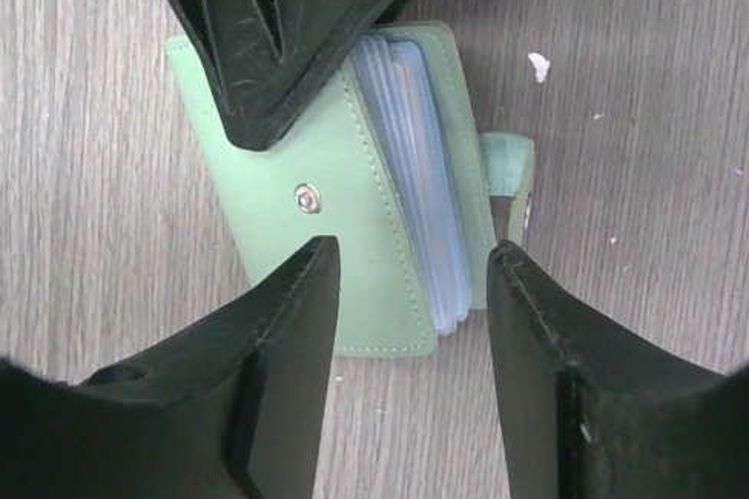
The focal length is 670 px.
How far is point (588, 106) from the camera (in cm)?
23.2
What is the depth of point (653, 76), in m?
0.231
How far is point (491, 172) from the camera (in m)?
0.202
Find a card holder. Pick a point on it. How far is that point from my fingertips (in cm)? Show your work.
Where the fingertips would meet: pixel (408, 254), depth ≈ 14.9 cm
Card holder: pixel (306, 189), depth ≈ 18.3 cm
Ahead = object depth - fingertip depth = 18.3 - 14.9 = 3.4 cm
Right of the fingertips ≈ -2.9 cm
Down from the fingertips ≈ -1.4 cm
Total distance = √(ahead² + right² + down²) = √(3.4² + (-2.9)² + (-1.4)²) = 4.7 cm
